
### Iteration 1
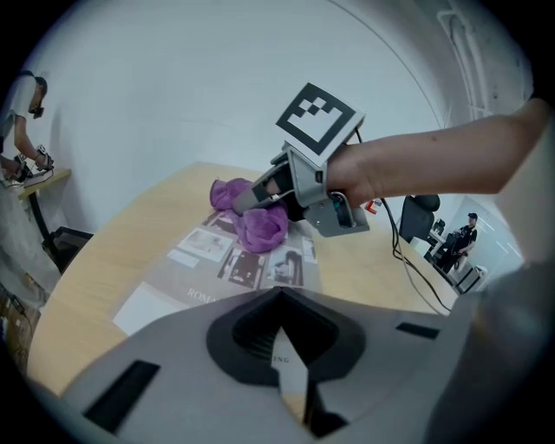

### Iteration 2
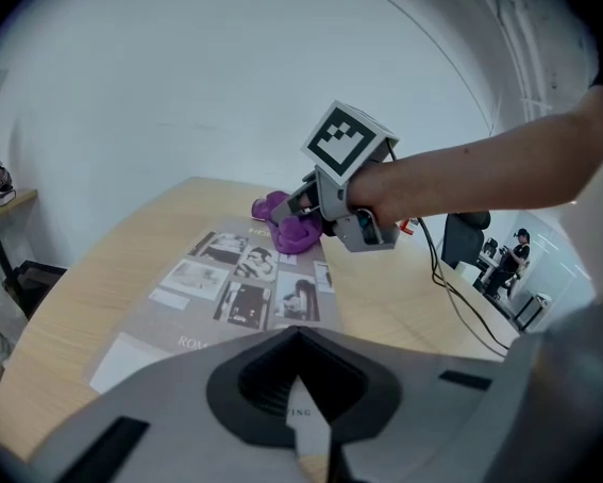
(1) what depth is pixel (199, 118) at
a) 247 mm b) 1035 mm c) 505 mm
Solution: c) 505 mm
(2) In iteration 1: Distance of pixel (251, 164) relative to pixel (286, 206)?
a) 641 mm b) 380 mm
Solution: a) 641 mm
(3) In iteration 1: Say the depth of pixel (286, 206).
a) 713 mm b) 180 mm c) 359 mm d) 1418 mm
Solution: b) 180 mm
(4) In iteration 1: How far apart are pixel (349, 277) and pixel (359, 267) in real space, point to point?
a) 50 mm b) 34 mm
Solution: a) 50 mm
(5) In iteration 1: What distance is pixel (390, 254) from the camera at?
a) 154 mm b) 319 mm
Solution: b) 319 mm
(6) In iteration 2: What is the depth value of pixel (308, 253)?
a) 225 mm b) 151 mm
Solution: a) 225 mm
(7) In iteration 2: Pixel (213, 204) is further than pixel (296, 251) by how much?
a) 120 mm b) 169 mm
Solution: b) 169 mm
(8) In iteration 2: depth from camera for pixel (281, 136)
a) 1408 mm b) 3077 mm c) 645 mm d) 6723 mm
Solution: c) 645 mm
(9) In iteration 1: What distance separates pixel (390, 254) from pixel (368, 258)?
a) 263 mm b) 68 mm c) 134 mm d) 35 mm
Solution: c) 134 mm
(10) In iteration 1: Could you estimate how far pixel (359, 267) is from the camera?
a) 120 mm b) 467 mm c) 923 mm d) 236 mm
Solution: d) 236 mm
